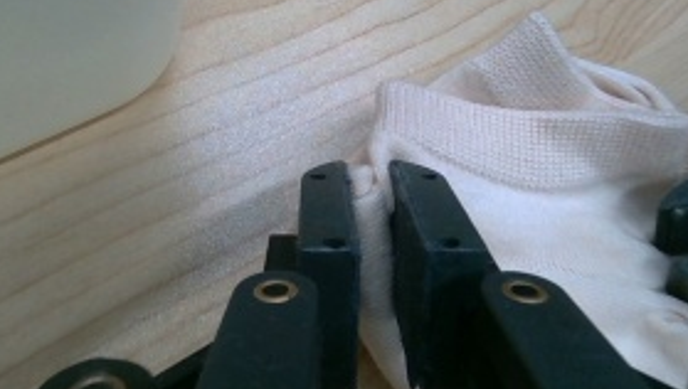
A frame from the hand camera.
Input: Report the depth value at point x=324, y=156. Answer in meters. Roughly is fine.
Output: 0.13 m
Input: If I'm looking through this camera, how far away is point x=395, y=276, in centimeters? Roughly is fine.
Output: 9 cm
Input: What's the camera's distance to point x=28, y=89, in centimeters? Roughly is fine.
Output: 9 cm
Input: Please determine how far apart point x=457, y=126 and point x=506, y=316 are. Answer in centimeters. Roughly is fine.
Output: 5 cm
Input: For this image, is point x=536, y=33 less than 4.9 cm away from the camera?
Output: No
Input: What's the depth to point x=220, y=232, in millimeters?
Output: 111 mm
